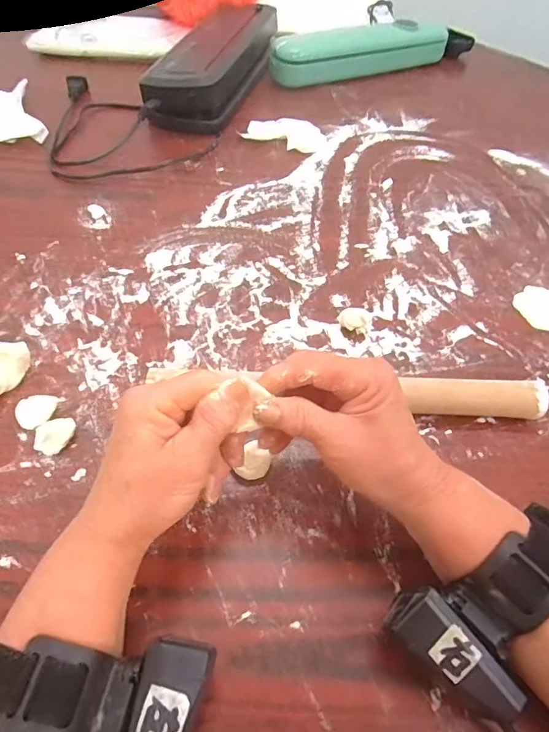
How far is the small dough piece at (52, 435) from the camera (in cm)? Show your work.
Edges: (34, 435), (74, 435)
Physical span ≈ 2.8 cm
Span in the image = 74 - 34 = 40 px
Focal length ≈ 470 px
Distance from the camera = focal length × physical span / span in the image = 470 × 2.8 / 40 = 32.9 cm
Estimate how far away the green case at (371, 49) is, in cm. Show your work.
Edges: (268, 66), (472, 36)
Physical span ≈ 32.6 cm
Span in the image = √((472 - 268)² + (66 - 36)²) = 206 px
Distance from the camera = focal length × physical span / span in the image = 470 × 32.6 / 206 = 74.4 cm
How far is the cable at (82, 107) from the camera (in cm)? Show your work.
Edges: (66, 82), (219, 141)
Physical span ≈ 20.1 cm
Span in the image = √((219 - 66)² + (141 - 82)²) = 164 px
Distance from the camera = focal length × physical span / span in the image = 470 × 20.1 / 164 = 57.6 cm
